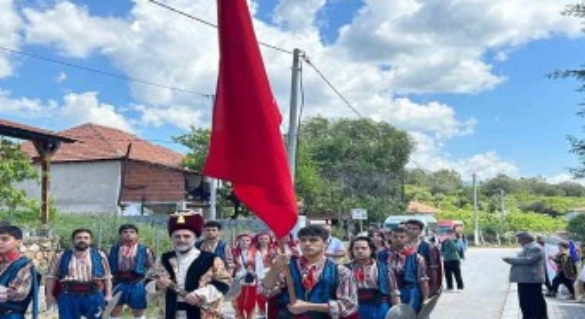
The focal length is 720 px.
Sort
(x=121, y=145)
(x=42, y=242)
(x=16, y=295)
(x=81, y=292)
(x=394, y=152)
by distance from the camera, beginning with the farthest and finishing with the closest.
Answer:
1. (x=394, y=152)
2. (x=121, y=145)
3. (x=42, y=242)
4. (x=81, y=292)
5. (x=16, y=295)

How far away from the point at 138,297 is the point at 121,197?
80.5 feet

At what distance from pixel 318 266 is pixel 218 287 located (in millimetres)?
1469

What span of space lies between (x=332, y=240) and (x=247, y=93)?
742 cm

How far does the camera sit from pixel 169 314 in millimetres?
6599

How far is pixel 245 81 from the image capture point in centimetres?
482

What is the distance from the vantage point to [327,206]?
163 ft

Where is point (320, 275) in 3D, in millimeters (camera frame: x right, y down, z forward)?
(202, 866, 5384)

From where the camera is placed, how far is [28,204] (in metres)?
14.7

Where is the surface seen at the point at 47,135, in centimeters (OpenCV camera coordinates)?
(-602, -60, 1715)

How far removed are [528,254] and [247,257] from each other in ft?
16.8

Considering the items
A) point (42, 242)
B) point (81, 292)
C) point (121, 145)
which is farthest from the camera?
point (121, 145)

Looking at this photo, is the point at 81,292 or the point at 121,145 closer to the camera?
the point at 81,292

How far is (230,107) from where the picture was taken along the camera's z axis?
4851 mm

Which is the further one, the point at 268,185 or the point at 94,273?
the point at 94,273

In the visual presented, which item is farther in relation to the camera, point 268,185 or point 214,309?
point 214,309

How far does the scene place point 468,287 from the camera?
2150cm

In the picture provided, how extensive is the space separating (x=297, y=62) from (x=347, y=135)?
143 feet

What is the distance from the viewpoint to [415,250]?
9.19m

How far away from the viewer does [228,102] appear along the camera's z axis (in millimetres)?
4847

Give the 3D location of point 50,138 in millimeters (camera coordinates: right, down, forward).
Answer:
(-6017, -521, 17403)

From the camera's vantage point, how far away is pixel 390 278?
8109 millimetres

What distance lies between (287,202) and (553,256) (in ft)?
49.9
